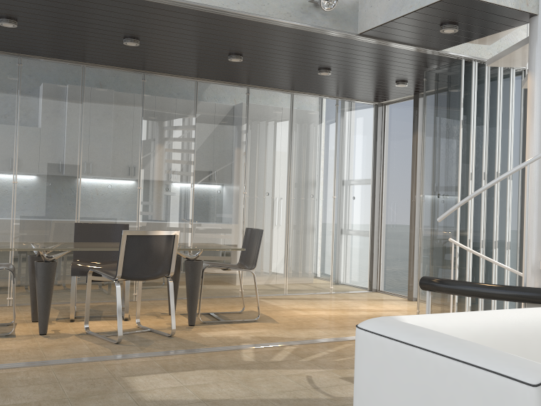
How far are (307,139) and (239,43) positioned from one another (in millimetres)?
2677

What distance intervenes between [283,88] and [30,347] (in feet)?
15.0

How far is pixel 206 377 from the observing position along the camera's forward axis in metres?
4.23

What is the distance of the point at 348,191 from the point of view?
874cm

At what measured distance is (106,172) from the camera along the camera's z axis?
7.34 m

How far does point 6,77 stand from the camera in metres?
6.86

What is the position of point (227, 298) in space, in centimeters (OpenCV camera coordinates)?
(-53, 119, 789)

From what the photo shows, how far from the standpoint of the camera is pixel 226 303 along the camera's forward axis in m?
7.54

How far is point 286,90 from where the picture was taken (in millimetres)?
8288

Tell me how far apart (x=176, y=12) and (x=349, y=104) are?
13.2ft

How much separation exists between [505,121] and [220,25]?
10.2ft

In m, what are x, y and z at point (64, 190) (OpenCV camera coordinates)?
(-2.29, -0.14, 7.15)

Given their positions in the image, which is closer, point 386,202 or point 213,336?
point 213,336

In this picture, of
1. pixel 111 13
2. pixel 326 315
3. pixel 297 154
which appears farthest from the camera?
pixel 297 154

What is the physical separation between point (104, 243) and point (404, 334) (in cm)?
461

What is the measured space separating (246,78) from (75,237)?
272 centimetres

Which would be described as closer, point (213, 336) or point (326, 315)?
point (213, 336)

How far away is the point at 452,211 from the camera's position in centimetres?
429

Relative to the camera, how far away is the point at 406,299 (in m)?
8.26

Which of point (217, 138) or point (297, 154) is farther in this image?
point (297, 154)

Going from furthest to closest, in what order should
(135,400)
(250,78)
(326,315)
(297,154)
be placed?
(297,154)
(250,78)
(326,315)
(135,400)

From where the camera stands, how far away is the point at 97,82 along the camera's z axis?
7.30 meters

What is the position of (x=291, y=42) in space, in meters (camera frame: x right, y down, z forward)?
(0.20, -1.50, 5.89)
